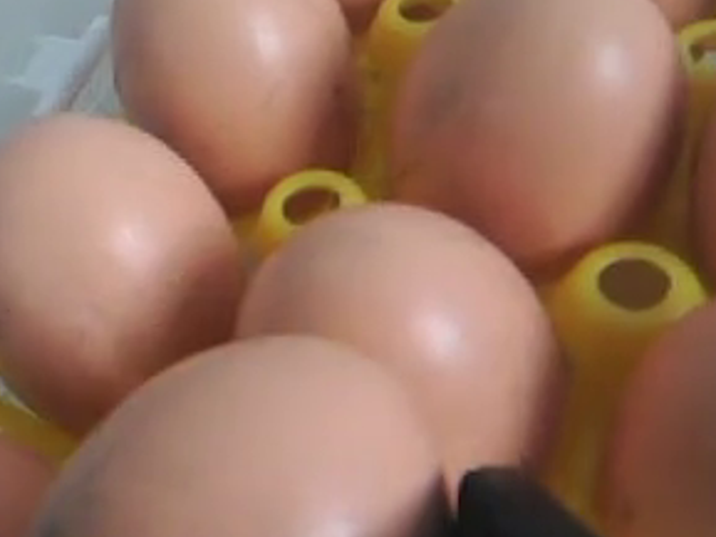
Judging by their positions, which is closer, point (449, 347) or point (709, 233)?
point (449, 347)

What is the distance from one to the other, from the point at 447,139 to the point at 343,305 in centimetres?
3.9

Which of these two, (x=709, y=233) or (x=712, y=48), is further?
(x=712, y=48)

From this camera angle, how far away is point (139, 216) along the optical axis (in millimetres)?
170

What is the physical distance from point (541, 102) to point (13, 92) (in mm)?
154

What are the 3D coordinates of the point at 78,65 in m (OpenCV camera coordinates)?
(-0.055, -0.040, 0.237)

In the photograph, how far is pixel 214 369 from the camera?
11.7 centimetres

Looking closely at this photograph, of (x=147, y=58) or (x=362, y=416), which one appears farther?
(x=147, y=58)

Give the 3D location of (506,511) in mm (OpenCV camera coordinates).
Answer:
(13, 21, 109)

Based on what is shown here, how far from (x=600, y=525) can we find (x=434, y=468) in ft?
0.150

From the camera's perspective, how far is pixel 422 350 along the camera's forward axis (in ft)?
0.485

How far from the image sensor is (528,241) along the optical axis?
17.9 cm

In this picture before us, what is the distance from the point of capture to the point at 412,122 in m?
0.183

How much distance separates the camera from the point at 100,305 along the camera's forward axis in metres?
0.166

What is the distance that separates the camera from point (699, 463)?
139mm

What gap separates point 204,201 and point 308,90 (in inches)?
1.15

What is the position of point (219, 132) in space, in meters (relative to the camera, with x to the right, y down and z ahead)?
(-0.022, -0.022, 0.194)

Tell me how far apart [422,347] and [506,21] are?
0.177 feet

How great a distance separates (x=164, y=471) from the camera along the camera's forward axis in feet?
0.352

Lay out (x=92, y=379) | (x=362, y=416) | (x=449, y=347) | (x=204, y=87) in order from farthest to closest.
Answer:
(x=204, y=87) → (x=92, y=379) → (x=449, y=347) → (x=362, y=416)

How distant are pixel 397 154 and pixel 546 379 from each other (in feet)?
0.152

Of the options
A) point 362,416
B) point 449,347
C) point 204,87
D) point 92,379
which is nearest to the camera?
point 362,416

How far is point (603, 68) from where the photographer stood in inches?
6.76
